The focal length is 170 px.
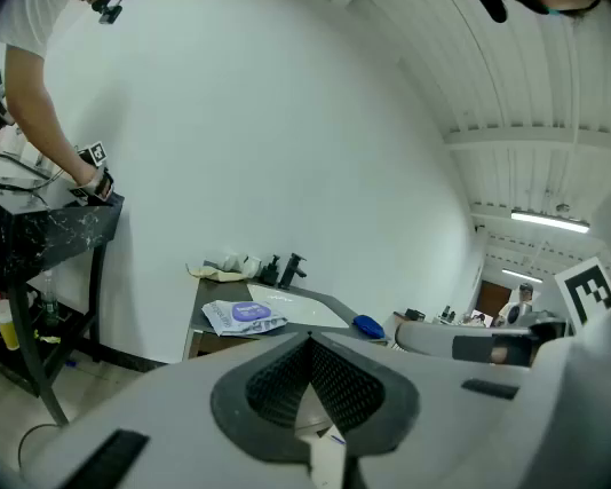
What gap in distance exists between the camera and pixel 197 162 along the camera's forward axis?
1.995ft

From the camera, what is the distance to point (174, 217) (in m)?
0.61

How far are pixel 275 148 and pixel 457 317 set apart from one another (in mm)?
4336

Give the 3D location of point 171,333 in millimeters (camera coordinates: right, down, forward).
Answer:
(-654, 430, 654)

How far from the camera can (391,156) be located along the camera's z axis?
1.13m

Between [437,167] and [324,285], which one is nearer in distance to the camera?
[324,285]

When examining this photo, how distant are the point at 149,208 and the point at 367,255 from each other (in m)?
1.25

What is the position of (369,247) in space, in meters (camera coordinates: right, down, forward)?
(0.441, 0.023, 1.159)

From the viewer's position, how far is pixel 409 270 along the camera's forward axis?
1503mm

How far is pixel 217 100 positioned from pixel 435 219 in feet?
6.87

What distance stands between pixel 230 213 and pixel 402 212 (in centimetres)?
125.1

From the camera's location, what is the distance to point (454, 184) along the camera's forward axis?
5.967 feet

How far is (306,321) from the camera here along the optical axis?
60.3 cm

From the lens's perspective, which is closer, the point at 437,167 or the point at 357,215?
the point at 357,215

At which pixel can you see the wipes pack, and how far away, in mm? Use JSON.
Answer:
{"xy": [244, 315], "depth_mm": 374}

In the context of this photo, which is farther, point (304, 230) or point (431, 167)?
point (431, 167)

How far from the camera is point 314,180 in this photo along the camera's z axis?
0.87 metres

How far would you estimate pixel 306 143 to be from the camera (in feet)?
2.68
